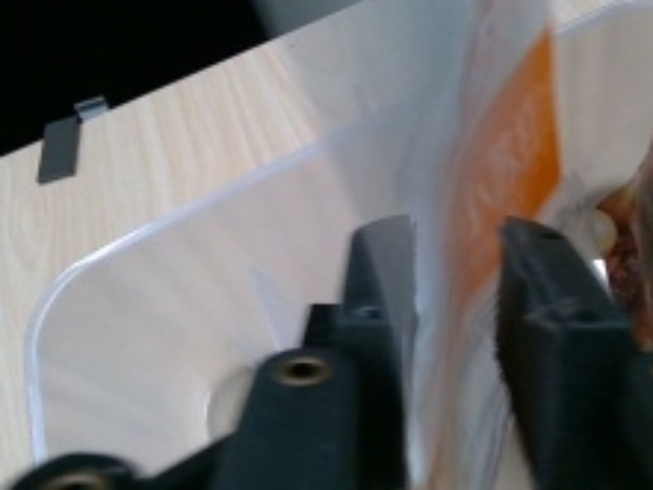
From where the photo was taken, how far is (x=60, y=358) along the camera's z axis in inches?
7.96

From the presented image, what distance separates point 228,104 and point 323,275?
0.152m

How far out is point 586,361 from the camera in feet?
0.238

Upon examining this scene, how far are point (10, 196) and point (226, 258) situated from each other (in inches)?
7.99

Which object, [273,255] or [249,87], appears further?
[249,87]

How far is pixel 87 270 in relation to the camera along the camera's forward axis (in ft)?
0.683

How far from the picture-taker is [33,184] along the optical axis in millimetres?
371

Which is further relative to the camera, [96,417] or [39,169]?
[39,169]

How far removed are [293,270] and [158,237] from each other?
5.5cm

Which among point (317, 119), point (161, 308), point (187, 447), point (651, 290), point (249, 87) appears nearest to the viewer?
point (651, 290)

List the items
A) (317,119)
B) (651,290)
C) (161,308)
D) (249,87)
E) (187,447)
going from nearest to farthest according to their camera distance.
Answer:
(651,290) → (161,308) → (187,447) → (317,119) → (249,87)

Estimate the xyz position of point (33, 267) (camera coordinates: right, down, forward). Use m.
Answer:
(-0.147, 0.011, 0.340)

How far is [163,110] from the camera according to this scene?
0.375 m

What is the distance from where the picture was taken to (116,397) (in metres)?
0.221

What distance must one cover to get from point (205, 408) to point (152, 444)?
39mm

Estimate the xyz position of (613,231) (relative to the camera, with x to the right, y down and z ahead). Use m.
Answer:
(0.119, -0.005, 0.255)

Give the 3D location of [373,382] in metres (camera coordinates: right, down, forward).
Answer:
(0.006, 0.017, 0.080)

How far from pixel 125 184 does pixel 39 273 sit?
0.061 metres

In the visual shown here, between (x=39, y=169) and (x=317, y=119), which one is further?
(x=39, y=169)

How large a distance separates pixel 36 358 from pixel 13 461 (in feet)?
0.390

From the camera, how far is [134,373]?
0.235m

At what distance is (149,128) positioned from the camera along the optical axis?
37.0 centimetres

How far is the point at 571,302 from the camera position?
0.077m
